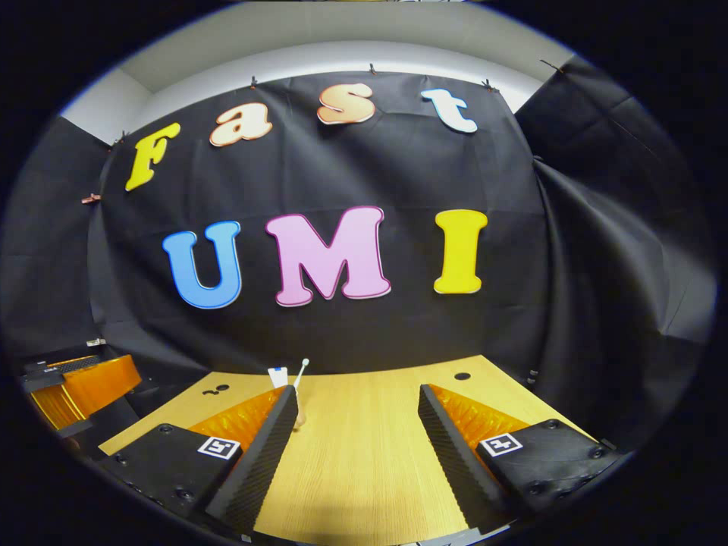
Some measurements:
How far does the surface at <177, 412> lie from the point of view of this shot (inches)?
17.9 inches.
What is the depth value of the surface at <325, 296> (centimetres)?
73.7 centimetres.
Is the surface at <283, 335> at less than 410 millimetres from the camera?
No.
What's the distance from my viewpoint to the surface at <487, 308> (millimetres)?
761 millimetres.
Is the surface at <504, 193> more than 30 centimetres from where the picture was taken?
Yes.
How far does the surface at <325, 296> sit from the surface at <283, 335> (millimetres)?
216 millimetres.
